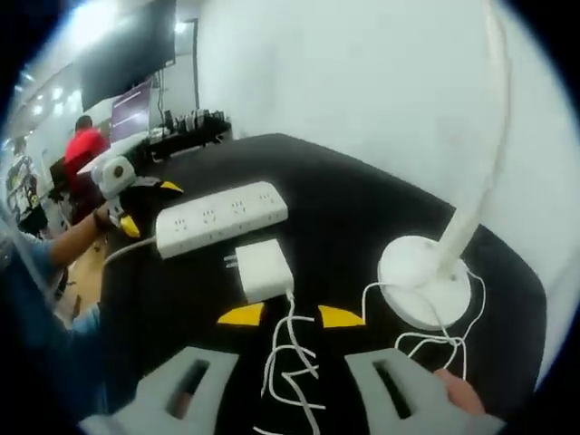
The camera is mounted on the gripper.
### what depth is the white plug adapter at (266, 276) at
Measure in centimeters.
18.7 centimeters.

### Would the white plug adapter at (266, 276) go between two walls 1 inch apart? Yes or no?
No.

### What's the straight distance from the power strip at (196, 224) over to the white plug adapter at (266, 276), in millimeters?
134 millimeters.

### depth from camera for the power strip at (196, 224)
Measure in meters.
0.246 meters.

